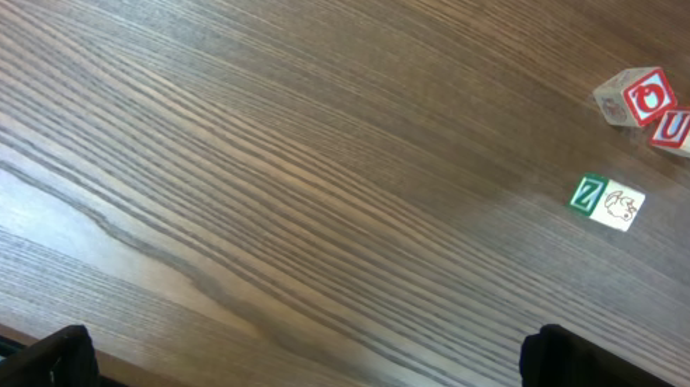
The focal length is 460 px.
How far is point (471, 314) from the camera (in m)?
0.359
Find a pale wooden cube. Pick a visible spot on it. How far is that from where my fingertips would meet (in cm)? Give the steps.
Where the fingertips would meet: pixel (312, 349), depth ~ 9.5 cm
Pale wooden cube: pixel (634, 97), depth ~ 30.0 cm
Forward = object depth - fingertip depth = 30.0 - 9.5 = 20.5 cm
Right of the fingertips ~ 21.2 cm
Down from the fingertips ~ -9.4 cm
Total distance = sqrt(forward**2 + right**2 + down**2) = sqrt(20.5**2 + 21.2**2 + (-9.4)**2) = 31.0 cm
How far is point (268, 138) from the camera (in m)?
0.324
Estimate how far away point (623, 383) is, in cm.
7.0
